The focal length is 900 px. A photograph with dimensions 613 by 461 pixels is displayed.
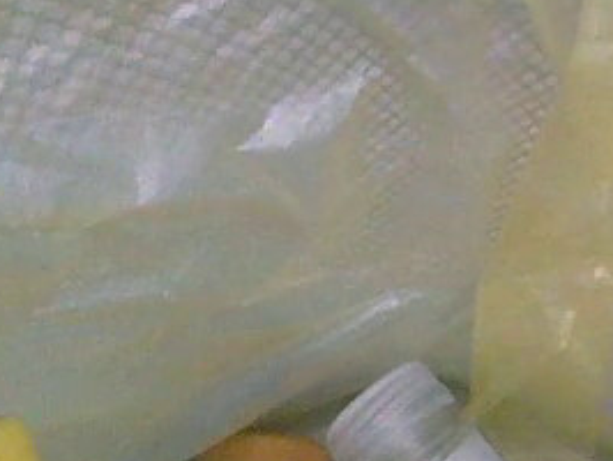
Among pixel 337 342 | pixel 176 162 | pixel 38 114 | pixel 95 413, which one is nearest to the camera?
pixel 38 114

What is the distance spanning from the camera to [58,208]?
13.9 centimetres

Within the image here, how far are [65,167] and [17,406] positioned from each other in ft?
0.207

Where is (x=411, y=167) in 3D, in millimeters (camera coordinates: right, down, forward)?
(19, -12, 164)

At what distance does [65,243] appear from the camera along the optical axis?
148mm

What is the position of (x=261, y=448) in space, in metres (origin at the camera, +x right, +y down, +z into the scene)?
(-0.012, 0.063, 0.277)

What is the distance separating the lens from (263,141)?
0.147 meters

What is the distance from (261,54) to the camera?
129 mm

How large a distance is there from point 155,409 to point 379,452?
0.074m

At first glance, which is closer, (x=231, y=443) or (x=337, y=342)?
(x=337, y=342)

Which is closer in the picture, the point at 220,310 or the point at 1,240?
the point at 1,240

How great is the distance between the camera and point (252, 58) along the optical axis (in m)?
0.129

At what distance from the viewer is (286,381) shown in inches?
9.94

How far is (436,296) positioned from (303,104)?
0.092 metres

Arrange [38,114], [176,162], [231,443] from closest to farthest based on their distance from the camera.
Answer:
[38,114] < [176,162] < [231,443]

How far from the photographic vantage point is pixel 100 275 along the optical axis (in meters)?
0.161

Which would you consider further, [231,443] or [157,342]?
[231,443]

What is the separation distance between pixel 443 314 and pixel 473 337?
2.1cm

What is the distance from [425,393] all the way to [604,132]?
14.1 centimetres

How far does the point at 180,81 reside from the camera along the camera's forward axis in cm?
12.8

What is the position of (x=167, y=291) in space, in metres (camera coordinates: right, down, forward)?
(-0.025, 0.011, 0.177)

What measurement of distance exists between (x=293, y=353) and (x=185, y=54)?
0.125 metres

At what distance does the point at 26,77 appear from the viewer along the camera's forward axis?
115mm
